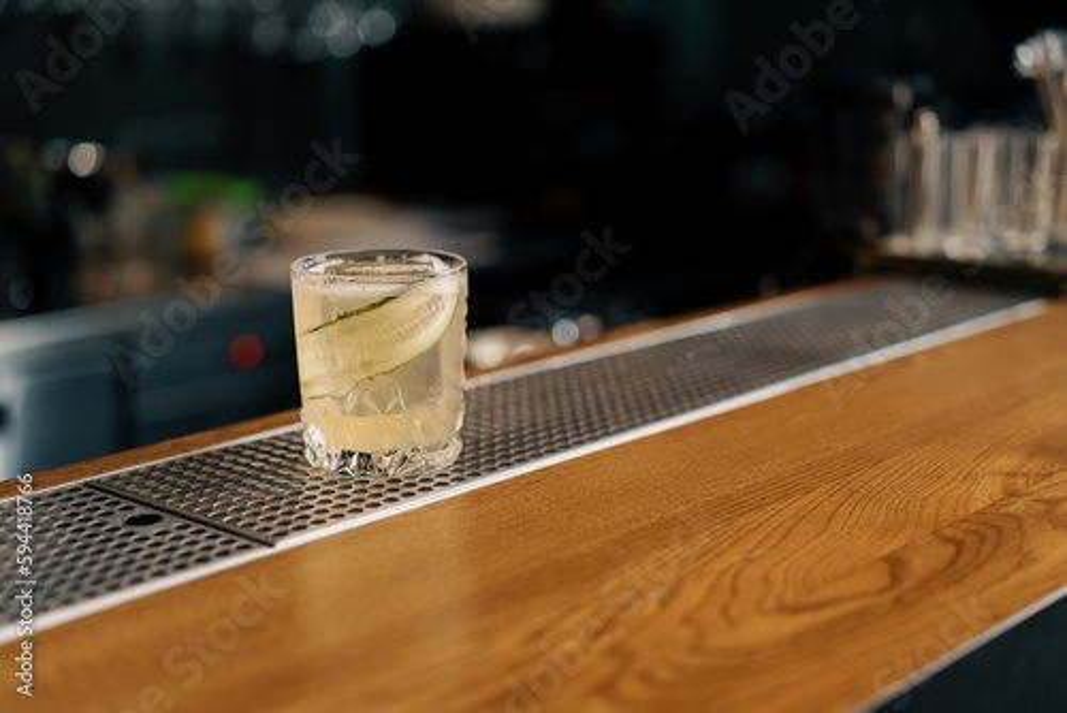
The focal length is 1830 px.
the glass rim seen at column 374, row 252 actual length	8.5 cm
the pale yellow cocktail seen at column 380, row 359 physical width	7.8 cm
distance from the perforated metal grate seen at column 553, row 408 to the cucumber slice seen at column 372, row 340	17.0 cm
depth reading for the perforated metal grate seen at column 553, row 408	99.8 cm
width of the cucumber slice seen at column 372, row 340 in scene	3.3 cm
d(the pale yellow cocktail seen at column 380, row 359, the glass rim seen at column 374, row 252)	8.6 cm
